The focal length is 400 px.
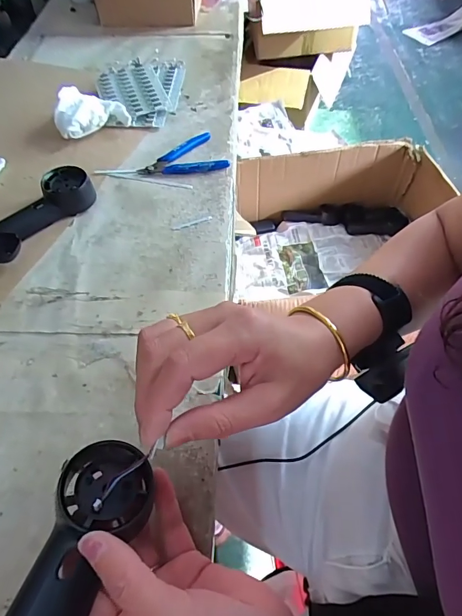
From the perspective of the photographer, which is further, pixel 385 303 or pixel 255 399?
pixel 385 303

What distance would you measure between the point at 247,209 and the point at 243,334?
0.86 meters

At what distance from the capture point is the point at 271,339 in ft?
0.76

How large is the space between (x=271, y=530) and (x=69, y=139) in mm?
598

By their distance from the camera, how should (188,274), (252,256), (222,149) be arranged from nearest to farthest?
(188,274) → (222,149) → (252,256)

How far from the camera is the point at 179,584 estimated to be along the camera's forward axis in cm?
25.2

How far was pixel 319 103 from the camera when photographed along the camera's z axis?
6.022ft

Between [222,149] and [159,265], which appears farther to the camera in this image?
[222,149]

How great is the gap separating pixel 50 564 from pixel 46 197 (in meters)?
0.41

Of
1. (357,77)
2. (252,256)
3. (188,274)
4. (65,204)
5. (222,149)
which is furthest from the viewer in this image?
(357,77)

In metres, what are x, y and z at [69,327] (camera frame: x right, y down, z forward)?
(-0.166, 0.020, 0.409)

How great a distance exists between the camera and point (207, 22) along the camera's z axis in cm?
85.5

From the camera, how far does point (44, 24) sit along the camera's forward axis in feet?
2.80

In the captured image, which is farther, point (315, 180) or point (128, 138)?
point (315, 180)

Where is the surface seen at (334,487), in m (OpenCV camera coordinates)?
(0.103, 0.177, 0.394)

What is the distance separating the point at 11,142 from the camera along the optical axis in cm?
56.9

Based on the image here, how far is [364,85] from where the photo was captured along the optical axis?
2.04 m

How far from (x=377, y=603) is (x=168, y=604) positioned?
17.4 cm

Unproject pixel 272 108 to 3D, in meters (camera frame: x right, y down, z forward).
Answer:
(0.132, -0.640, 1.279)

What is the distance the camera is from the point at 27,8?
0.94 m

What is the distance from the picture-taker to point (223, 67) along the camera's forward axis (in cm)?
73.7

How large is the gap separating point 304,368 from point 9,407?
0.907 ft

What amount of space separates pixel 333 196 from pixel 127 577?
97.1 cm
